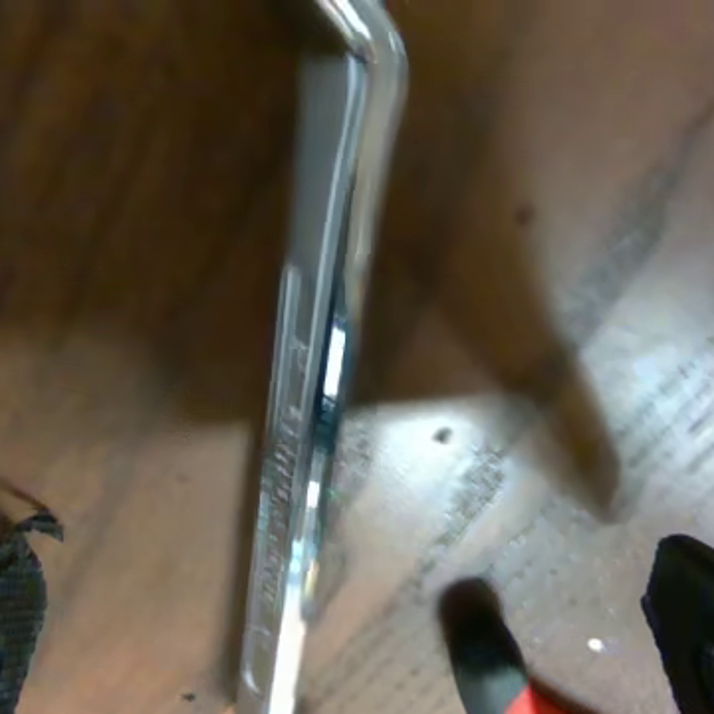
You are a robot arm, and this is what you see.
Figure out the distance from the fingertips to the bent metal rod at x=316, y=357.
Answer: The fingertips are 0.036 m from the bent metal rod at x=316, y=357.
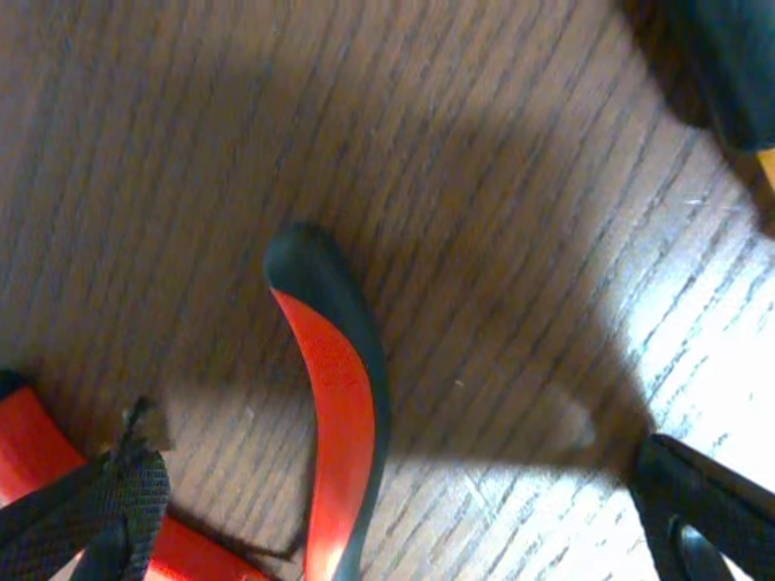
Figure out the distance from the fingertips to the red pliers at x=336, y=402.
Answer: The fingertips are 0.020 m from the red pliers at x=336, y=402.
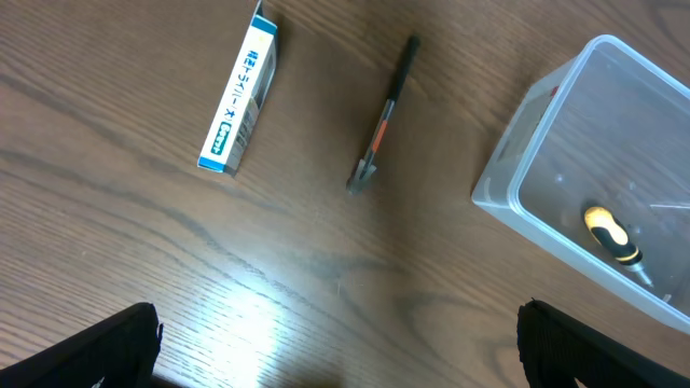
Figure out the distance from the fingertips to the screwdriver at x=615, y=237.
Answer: The fingertips are 0.418 m from the screwdriver at x=615, y=237.
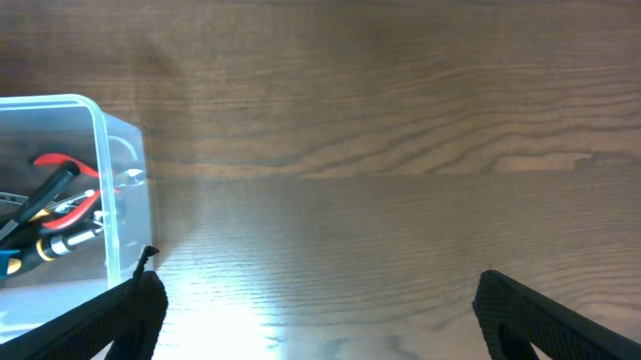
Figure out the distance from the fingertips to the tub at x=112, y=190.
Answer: The fingertips are 0.227 m from the tub at x=112, y=190.
